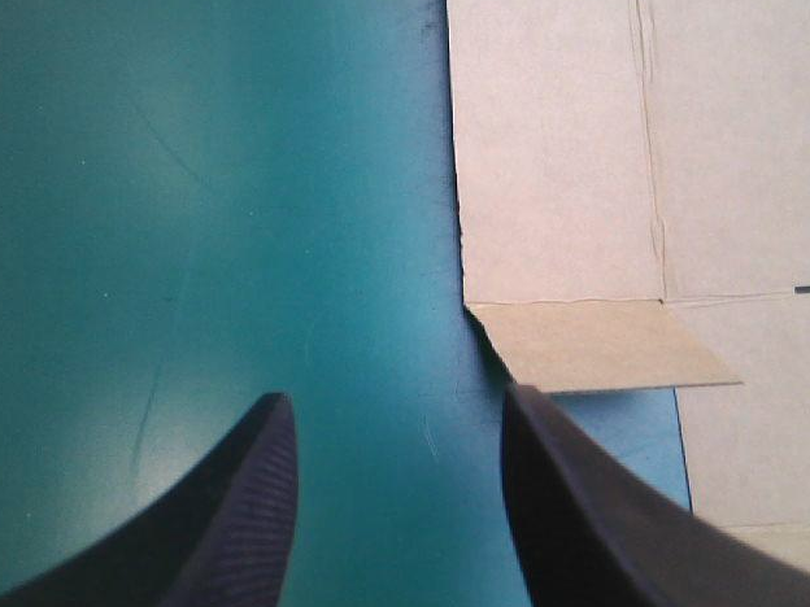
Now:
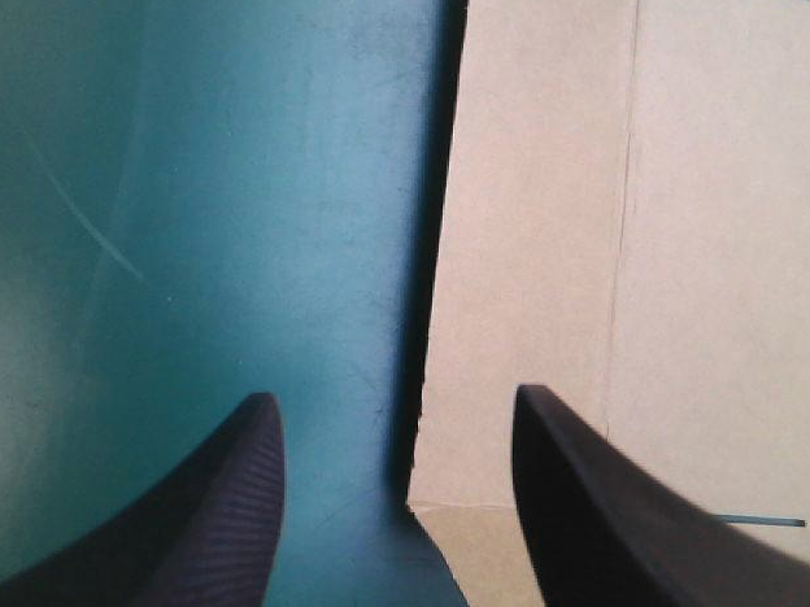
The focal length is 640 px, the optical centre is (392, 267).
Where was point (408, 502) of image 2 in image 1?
[464, 303]
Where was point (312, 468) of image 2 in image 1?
[377, 287]
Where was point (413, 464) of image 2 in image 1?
[464, 274]
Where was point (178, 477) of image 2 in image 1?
on the gripper
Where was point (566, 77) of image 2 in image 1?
out of view
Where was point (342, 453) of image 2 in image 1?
[400, 272]
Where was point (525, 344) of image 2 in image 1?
[551, 163]
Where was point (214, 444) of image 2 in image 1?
on the gripper
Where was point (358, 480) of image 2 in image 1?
[417, 292]
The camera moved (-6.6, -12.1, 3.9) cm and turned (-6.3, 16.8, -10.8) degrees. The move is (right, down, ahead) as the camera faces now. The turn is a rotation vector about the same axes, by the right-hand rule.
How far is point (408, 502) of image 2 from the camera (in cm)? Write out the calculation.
Same point in image 1: (464, 303)
Lens distortion: small
Corrected for the turn = (464, 303) rotated by (6.3, -16.8, 10.8) degrees = (274, 228)
Shift in y = 228 − 502 = -274 px
Pixels from centre = 228 − 267 = -39 px
Depth = (focal length × move down − pixels from centre × move ahead) / shift = (640 × (-12.1) − (-39) × 3.9) / (-274) = (-7744 − (-152.1)) / (-274) = -7591.9 / (-274) = 27.7 cm
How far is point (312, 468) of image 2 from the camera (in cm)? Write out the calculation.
Same point in image 1: (377, 287)
Lens distortion: small
Corrected for the turn = (377, 287) rotated by (6.3, -16.8, 10.8) degrees = (186, 194)
Shift in y = 194 − 468 = -274 px
Pixels from centre = 194 − 267 = -73 px
Depth = (focal length × move down − pixels from centre × move ahead) / shift = (640 × (-12.1) − (-73) × 3.9) / (-274) = (-7744 − (-284.7)) / (-274) = -7459.3 / (-274) = 27.2 cm
